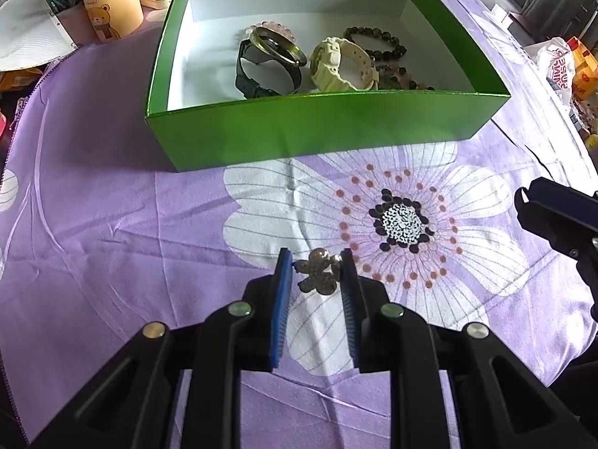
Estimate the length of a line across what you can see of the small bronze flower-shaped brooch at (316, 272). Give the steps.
Actual span ≈ 2.0 cm
Edge pixels: (315, 290), (318, 247)
Apparent span = √((318 - 315)² + (290 - 247)²) = 43 px
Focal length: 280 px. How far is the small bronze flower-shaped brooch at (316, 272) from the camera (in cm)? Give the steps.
Distance from the camera = focal length × actual span / apparent span = 280 × 2.0 / 43 = 13.0 cm
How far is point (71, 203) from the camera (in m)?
0.176
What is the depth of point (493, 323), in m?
0.186
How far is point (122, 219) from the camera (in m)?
0.180
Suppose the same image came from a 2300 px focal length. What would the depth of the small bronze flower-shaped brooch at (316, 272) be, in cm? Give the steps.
Distance from the camera = focal length × actual span / apparent span = 2300 × 2.0 / 43 = 107.0 cm
